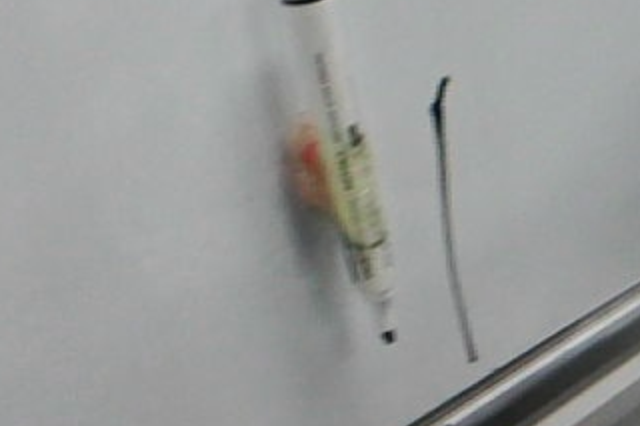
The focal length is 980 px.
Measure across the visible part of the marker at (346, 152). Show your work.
Actual size ≈ 1.5 cm
Edge pixels: (322, 158), (369, 147)
Size in pixels = sqrt((369 - 322)^2 + (158 - 147)^2) = 48 px
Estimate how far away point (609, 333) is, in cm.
47.5
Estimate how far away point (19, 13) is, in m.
0.248
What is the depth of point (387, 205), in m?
0.354
